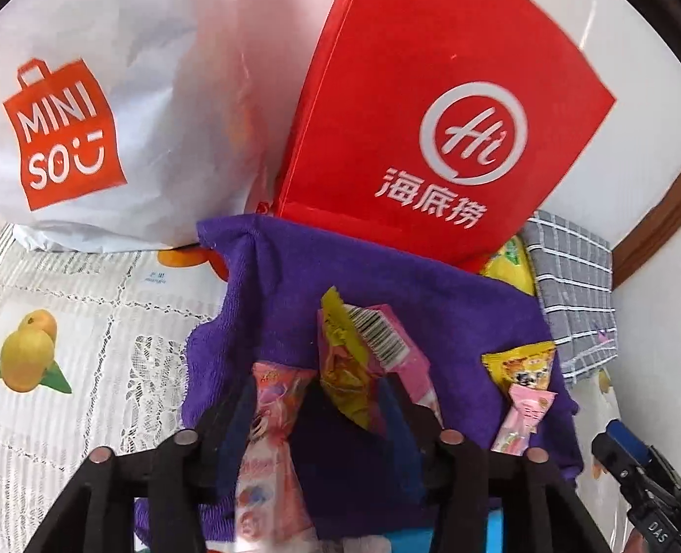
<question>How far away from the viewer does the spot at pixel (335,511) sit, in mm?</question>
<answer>Approximately 135 millimetres.</answer>
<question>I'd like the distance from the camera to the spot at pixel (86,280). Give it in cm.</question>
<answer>Roughly 16.7 centimetres.</answer>
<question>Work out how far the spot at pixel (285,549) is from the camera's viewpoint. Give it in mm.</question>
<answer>Somewhere near 81 millimetres.</answer>
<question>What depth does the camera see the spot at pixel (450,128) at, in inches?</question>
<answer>6.9 inches from the camera.</answer>
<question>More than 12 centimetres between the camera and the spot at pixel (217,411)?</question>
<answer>nope</answer>
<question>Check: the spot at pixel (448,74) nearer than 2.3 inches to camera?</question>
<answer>nope</answer>
